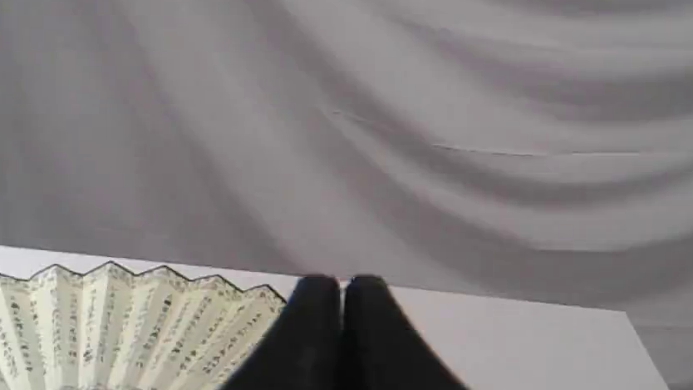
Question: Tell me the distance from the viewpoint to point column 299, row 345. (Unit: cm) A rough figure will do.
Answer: 9 cm.

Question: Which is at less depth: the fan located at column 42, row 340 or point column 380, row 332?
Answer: Point column 380, row 332.

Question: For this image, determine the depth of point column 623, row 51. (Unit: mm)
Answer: 1485 mm.

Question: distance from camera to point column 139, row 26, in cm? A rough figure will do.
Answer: 142 cm.

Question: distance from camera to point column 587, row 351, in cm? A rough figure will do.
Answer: 77 cm.

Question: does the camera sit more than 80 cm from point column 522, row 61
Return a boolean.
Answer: True

